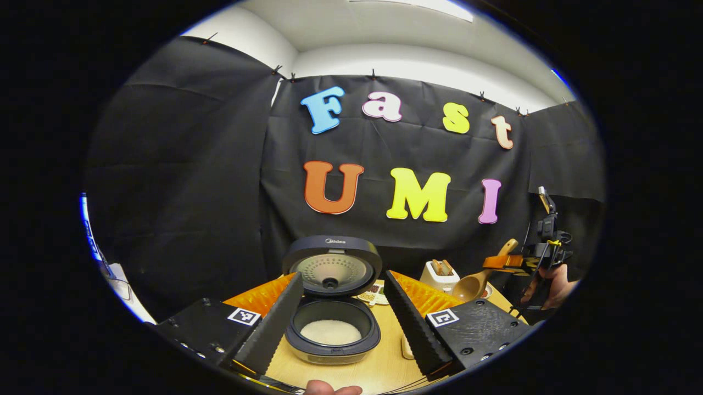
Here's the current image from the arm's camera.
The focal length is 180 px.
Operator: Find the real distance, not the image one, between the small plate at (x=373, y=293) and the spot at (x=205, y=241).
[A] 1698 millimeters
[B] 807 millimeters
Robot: B
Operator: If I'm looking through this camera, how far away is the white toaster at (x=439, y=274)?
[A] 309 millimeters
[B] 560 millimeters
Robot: B
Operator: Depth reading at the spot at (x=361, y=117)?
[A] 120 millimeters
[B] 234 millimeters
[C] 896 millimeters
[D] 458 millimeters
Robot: C
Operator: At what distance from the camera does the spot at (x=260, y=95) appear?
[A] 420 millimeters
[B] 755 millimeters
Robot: B
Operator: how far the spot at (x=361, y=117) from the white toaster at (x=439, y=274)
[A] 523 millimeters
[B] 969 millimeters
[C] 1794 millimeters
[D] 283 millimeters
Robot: B
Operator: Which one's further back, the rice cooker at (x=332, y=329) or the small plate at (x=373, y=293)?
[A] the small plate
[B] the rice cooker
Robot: A
